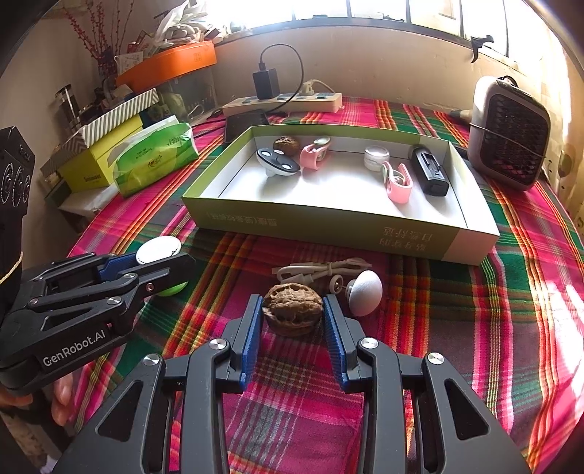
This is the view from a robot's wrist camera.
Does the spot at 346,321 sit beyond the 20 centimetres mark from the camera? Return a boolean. False
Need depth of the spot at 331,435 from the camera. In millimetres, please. 81 millimetres
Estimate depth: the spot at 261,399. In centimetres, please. 9.9 centimetres
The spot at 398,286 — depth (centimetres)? 13.1 centimetres
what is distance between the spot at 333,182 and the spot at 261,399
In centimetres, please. 18.7 centimetres
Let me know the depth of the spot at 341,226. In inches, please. 5.5 inches
